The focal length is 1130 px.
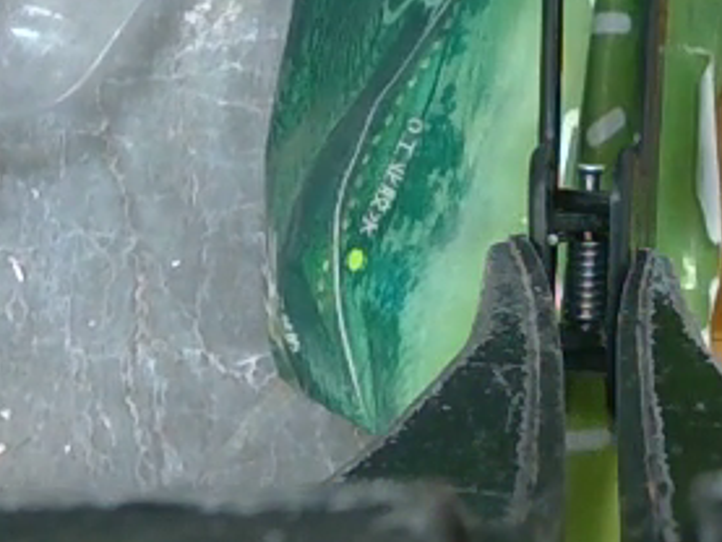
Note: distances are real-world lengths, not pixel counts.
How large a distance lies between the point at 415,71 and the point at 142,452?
0.174 meters

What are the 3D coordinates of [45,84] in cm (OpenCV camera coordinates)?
(-9.1, -5.6, 35.7)

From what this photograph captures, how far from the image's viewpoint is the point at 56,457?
0.367m

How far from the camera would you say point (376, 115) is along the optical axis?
0.252m

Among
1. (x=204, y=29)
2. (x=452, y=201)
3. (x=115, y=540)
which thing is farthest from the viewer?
(x=204, y=29)

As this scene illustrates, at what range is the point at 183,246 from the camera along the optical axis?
1.215 feet

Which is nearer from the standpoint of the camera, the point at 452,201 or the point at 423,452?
the point at 423,452

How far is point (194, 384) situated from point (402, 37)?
0.152m

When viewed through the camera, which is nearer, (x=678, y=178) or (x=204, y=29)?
(x=678, y=178)

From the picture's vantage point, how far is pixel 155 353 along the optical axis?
37.0cm

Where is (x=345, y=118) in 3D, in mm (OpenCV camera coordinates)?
(-3, -36, 271)

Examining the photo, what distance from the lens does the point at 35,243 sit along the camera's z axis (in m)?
0.365

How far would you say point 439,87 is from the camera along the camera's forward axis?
9.32 inches

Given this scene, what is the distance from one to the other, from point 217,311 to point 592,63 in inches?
8.93

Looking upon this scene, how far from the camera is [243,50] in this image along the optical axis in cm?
37.2

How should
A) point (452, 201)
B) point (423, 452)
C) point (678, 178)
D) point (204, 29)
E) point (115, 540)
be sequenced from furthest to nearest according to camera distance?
point (204, 29) → point (452, 201) → point (678, 178) → point (423, 452) → point (115, 540)

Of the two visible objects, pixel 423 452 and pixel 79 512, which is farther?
pixel 423 452

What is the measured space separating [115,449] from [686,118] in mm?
237

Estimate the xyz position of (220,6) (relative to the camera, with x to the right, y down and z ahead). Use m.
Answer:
(-0.044, -0.085, 0.371)

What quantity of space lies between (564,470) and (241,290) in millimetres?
297

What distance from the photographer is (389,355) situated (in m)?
0.234

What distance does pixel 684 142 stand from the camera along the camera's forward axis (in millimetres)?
179
